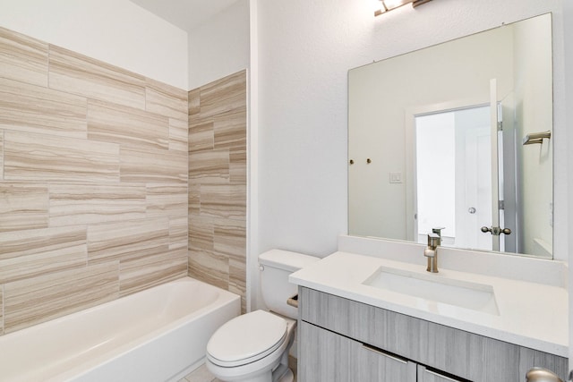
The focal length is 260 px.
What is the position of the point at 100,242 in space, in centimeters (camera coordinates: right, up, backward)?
(-135, -38, -187)

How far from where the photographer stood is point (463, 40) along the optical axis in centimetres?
121

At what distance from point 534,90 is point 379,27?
806 millimetres

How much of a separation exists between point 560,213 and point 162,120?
2.58 m

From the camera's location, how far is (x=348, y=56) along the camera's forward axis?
1545mm

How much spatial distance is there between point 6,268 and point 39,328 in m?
0.42

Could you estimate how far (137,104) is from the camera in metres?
2.06

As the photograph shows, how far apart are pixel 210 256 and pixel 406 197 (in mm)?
1644

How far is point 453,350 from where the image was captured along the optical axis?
2.61 ft

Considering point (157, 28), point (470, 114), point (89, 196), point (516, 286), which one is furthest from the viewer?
point (157, 28)

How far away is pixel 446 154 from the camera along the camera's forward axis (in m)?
1.27

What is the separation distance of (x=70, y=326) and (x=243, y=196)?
142 centimetres

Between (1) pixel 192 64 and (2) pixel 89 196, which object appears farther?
(1) pixel 192 64

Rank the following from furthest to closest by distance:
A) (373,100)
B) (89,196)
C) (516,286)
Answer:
(89,196), (373,100), (516,286)

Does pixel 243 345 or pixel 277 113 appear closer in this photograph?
pixel 243 345

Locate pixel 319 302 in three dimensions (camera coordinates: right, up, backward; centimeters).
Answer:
(14, -47, -109)

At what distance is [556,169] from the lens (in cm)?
101

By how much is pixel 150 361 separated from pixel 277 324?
0.77 m

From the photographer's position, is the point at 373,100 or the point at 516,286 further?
the point at 373,100

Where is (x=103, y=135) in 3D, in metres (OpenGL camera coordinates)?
(-1.34, 0.41, -1.88)

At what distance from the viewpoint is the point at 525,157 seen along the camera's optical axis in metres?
1.11

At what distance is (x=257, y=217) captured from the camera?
2016 mm

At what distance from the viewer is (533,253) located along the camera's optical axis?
1070 millimetres
